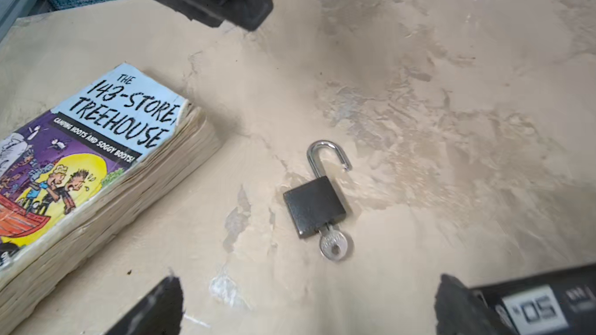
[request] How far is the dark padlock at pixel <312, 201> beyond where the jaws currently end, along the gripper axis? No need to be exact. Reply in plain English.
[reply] 9 cm or so.
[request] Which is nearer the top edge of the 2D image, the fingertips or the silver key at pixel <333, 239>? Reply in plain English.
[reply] The silver key at pixel <333, 239> is closer to the top edge than the fingertips.
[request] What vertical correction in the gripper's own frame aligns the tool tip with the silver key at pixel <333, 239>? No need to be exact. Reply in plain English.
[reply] Shift 5 cm down.
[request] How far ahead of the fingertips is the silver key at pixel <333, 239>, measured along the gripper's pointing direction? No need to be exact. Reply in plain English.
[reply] Roughly 7 cm ahead of the tips.
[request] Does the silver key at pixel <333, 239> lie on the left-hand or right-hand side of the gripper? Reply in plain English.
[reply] Right, no doubt.
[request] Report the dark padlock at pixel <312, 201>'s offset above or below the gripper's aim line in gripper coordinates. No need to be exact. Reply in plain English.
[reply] Move the gripper 3 cm down.
